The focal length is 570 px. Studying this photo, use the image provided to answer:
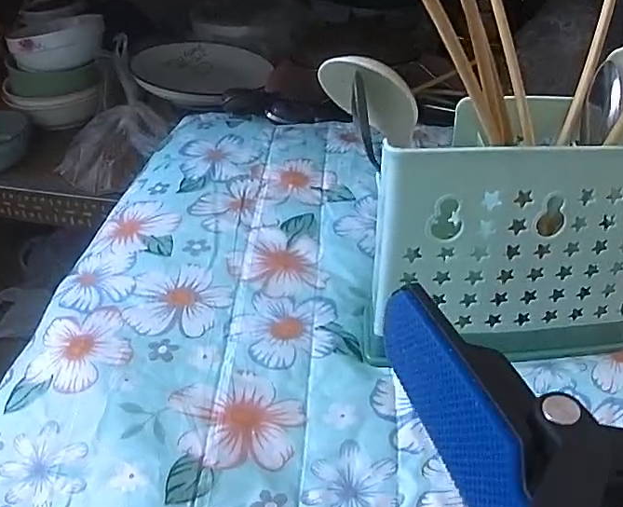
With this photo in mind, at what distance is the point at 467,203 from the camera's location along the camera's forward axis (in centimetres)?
27.7

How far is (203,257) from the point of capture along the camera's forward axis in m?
0.391

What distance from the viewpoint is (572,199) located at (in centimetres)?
27.6

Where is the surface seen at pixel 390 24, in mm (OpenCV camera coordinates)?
(125, -317, 772)

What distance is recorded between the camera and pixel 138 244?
0.400 metres

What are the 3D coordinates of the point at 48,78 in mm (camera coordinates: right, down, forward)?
(-363, -240, 710)

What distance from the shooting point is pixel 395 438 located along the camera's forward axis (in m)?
0.300

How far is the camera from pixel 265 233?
415 millimetres

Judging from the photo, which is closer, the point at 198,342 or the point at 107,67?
the point at 198,342

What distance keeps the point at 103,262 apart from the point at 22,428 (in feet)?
0.475

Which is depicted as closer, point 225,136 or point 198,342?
point 198,342

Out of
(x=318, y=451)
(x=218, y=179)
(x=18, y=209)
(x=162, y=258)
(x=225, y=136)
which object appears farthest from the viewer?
(x=18, y=209)

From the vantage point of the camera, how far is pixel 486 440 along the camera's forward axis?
8.5 centimetres

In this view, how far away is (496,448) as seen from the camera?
82mm

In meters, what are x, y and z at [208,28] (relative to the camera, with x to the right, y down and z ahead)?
(-0.155, -0.351, 0.835)

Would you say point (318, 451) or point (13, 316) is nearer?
point (318, 451)

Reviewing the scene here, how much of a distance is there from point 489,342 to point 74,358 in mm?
247

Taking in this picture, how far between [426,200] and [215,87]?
0.538 m

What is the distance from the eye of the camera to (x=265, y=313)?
358 mm

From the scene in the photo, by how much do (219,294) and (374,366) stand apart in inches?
4.33

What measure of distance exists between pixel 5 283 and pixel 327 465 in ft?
2.990

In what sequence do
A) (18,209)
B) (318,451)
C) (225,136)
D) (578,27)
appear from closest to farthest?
(318,451), (225,136), (578,27), (18,209)

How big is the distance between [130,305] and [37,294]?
0.719 metres
